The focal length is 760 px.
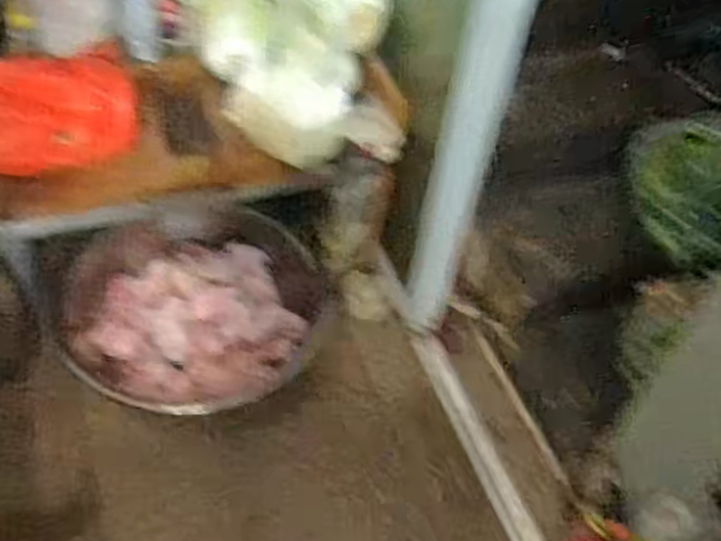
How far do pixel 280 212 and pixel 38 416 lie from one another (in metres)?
0.682

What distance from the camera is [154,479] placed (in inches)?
58.93

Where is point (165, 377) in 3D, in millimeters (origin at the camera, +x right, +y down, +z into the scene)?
(-410, 225, 1579)

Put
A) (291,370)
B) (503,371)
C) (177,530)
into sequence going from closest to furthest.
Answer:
(177,530)
(291,370)
(503,371)

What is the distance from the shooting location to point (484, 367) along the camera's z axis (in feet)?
5.910

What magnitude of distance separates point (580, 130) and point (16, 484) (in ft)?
4.496

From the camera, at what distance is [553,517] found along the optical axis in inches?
64.18

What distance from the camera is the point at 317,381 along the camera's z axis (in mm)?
1598

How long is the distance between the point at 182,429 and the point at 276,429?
0.193m

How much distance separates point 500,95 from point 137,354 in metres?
0.906

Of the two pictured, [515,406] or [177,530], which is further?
[515,406]

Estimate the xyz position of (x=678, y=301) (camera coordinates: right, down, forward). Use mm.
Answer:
(629, 60, 1522)

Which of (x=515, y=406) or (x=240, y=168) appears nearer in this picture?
(x=240, y=168)

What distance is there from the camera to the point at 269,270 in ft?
5.861

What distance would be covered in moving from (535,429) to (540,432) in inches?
0.56

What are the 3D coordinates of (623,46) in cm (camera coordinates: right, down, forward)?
(54.0, -46.1, 156.8)

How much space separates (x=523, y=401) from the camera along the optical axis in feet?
5.722

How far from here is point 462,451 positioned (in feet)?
5.269

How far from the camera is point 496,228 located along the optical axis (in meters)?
1.743

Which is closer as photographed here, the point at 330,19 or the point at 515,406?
the point at 330,19

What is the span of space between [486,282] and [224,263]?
1.991 feet

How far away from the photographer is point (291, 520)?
4.846ft

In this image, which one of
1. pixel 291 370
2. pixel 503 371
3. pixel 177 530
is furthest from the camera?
pixel 503 371
